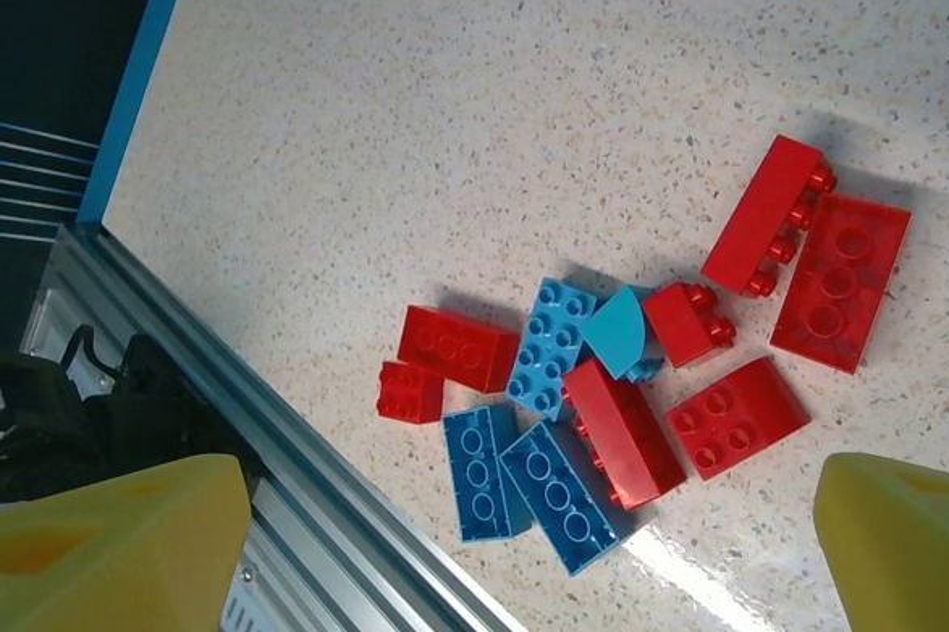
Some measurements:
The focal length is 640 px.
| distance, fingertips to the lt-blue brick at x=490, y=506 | 9.5 inches. |
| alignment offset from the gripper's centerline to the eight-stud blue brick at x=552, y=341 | 0.5 inches right; 4.1 inches down. |
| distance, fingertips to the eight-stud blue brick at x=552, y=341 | 8.5 inches. |
